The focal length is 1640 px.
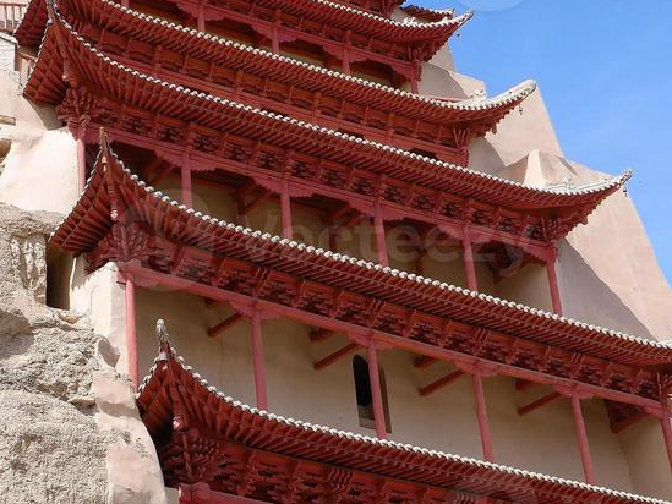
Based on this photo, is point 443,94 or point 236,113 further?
point 443,94

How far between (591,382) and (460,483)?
5.49m

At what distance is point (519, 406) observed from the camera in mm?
25297

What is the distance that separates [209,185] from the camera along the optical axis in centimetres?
2536

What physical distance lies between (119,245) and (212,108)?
396 cm

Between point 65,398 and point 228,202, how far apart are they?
27.4 feet

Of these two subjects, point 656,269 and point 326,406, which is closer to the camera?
point 326,406

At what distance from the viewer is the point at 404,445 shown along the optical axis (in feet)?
62.5

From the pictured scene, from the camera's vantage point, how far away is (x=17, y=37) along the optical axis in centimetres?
2586

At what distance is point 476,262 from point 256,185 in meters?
4.44

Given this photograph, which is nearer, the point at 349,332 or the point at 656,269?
the point at 349,332

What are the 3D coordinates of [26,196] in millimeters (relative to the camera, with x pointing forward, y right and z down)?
(23564, -4480, -817)

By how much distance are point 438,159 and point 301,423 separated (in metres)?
11.2

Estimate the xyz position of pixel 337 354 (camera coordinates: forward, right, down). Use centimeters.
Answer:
(2304, 0, 142)

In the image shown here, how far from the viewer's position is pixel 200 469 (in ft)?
59.4

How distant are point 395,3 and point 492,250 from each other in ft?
25.0

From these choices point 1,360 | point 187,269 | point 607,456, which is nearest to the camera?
point 1,360

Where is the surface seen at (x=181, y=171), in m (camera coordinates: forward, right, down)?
(24.05, -2.25, -1.18)

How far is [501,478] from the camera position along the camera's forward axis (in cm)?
1972

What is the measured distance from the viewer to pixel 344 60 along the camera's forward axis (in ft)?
101

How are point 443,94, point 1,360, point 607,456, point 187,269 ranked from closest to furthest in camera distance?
point 1,360, point 187,269, point 607,456, point 443,94

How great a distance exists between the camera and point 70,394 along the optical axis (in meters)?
17.7

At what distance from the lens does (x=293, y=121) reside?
24.1 metres
